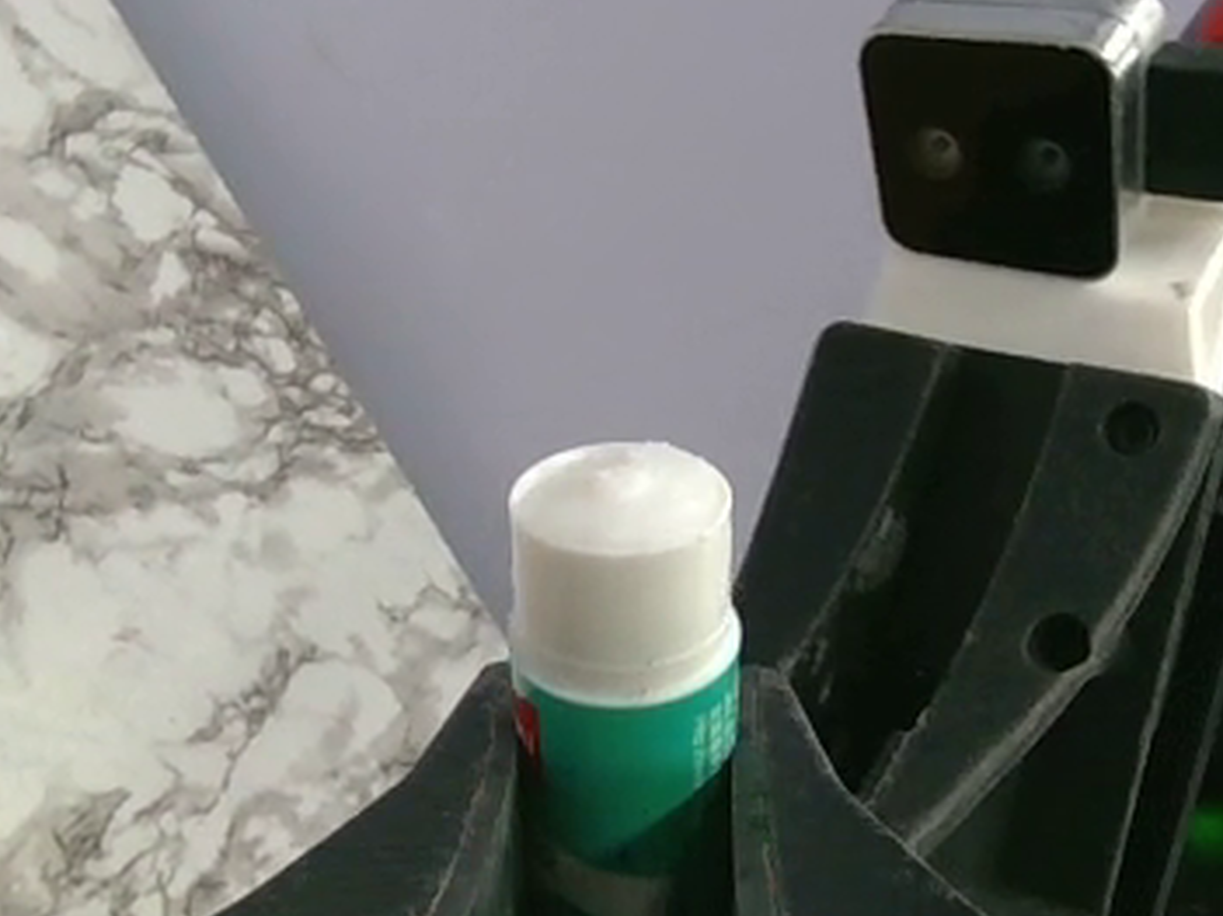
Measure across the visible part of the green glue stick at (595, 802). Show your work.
True span ≈ 1.5 cm
Opposite edges: (524, 802), (726, 802)
Span in the image = 726 − 524 = 202 px
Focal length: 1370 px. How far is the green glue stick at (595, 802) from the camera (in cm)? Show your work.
Distance from the camera = focal length × true span / span in the image = 1370 × 1.5 / 202 = 10.2 cm
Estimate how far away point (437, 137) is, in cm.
75.4
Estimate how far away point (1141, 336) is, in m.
0.209
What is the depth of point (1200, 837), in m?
0.293
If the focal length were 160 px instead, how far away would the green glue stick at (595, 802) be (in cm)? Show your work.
Distance from the camera = focal length × true span / span in the image = 160 × 1.5 / 202 = 1.2 cm
